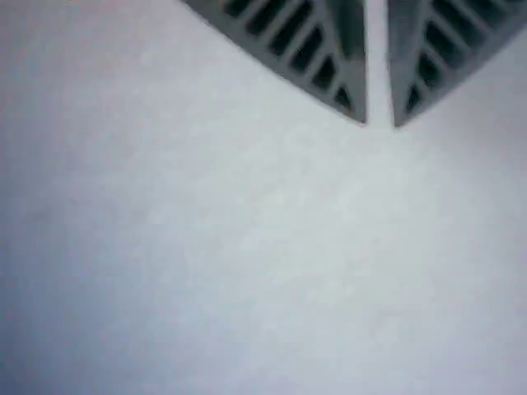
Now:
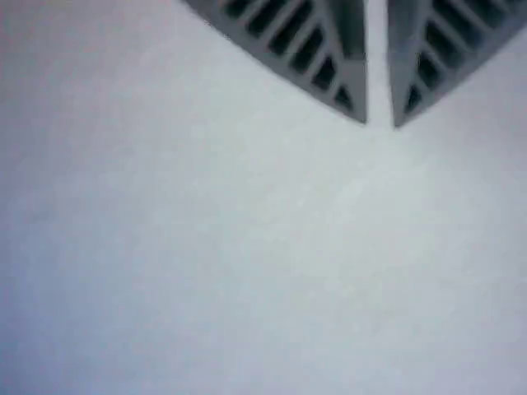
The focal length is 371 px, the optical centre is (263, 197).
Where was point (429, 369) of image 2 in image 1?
[429, 370]
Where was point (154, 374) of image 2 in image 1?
[155, 374]
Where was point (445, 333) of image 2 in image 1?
[445, 333]
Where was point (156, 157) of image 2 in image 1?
[156, 158]
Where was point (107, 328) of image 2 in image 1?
[108, 329]
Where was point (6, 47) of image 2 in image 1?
[7, 48]
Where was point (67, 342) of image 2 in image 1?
[68, 343]
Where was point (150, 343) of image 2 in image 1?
[151, 344]
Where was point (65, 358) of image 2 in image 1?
[67, 359]
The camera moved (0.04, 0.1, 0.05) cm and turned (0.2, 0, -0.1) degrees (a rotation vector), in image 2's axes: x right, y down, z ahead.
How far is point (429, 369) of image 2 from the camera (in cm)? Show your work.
In image 1: (429, 370)
Lens distortion: small
Without the rotation = (429, 370) rotated by (-0.2, 0, 0.1) degrees = (429, 372)
Parallax in y = 372 − 369 = 3 px, too small to triangulate
Estimated depth ≈ 15.6 cm
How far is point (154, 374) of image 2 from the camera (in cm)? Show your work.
In image 1: (155, 374)
Lens distortion: small
Without the rotation = (155, 374) rotated by (-0.2, 0, 0.1) degrees = (155, 375)
Parallax in x = 155 − 154 = 1 px, too small to triangulate
Estimated depth ≈ 15.7 cm
